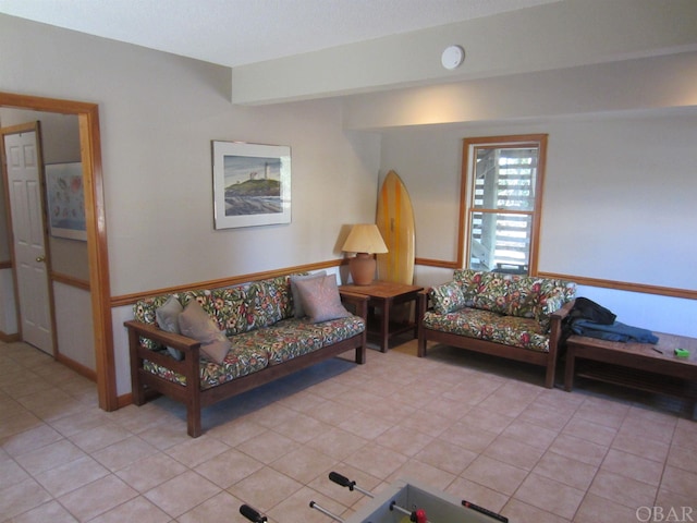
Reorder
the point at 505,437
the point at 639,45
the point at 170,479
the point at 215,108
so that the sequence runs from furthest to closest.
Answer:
the point at 215,108 → the point at 505,437 → the point at 170,479 → the point at 639,45

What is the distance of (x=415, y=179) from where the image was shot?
5.34 meters

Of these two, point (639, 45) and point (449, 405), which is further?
point (449, 405)

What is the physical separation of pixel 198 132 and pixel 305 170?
3.99 feet

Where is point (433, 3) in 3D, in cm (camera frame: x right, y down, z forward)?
(41, -123, 233)

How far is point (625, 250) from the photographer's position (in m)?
4.19

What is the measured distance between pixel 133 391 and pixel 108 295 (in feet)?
2.32

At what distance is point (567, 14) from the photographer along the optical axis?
2.31m

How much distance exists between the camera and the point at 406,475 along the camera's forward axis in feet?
8.73

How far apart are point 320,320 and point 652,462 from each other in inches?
95.7

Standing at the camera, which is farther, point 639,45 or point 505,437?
point 505,437

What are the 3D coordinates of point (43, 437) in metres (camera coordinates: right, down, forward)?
(-1.87, 1.08, 3.01)

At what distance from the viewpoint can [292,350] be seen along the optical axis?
3559 millimetres

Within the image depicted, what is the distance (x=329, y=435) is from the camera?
3086 millimetres

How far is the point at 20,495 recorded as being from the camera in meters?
2.45

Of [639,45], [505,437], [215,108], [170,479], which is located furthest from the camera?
[215,108]

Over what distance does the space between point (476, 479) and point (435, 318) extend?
6.21ft

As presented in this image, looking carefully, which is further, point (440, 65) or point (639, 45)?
point (440, 65)

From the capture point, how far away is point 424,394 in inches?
146

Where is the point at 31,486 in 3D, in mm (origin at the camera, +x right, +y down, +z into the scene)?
(-1631, 1156, 2521)

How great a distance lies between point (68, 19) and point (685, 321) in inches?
190

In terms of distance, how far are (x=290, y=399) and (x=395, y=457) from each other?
3.40ft

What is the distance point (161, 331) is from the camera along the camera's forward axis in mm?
3178
